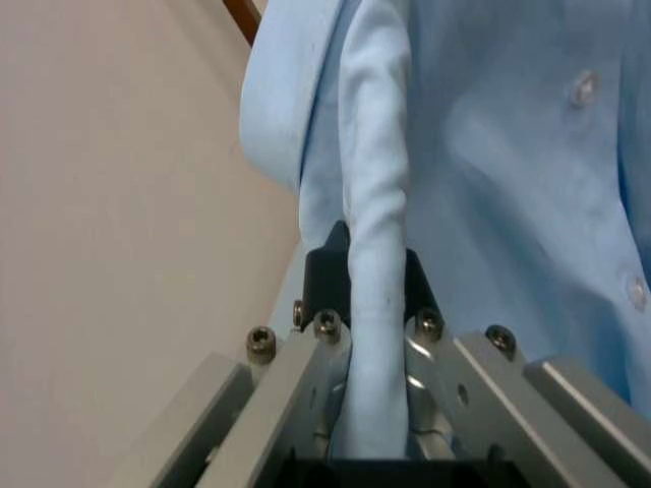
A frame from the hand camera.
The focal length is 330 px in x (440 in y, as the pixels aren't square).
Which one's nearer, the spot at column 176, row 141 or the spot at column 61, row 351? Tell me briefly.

Closer: the spot at column 61, row 351

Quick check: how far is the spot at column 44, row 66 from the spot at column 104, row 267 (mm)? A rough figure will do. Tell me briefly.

They're about 225 mm apart.

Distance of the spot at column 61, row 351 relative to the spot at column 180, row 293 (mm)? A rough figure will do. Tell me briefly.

Somewhere around 165 mm.

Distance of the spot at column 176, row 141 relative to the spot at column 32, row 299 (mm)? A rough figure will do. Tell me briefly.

roughly 277 mm

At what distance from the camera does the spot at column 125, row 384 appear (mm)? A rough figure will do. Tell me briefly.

It's about 448 mm away.

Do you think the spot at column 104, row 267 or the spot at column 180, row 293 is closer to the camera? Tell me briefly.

Going with the spot at column 104, row 267.

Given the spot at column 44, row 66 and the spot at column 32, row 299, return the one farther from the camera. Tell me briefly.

The spot at column 44, row 66 is further.

